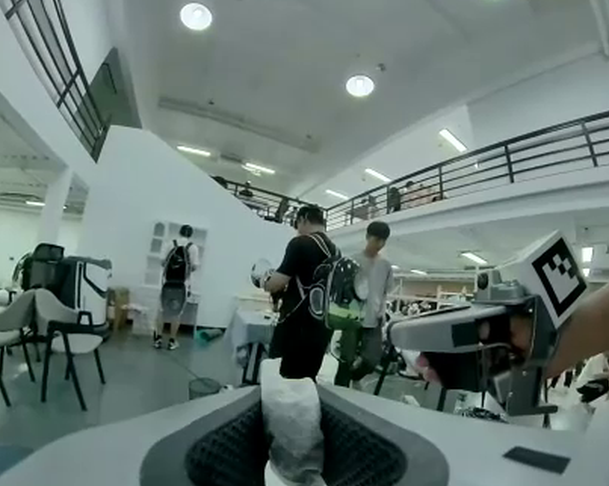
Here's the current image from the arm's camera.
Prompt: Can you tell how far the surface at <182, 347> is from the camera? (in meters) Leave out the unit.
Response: 2.98

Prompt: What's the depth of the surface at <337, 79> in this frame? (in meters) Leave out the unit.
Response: 5.57

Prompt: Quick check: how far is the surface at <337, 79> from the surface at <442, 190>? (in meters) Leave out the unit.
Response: 3.94

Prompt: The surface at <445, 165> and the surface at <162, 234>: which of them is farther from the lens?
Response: surface at <445, 165>

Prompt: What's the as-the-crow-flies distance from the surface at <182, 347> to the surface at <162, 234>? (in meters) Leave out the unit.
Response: 2.17

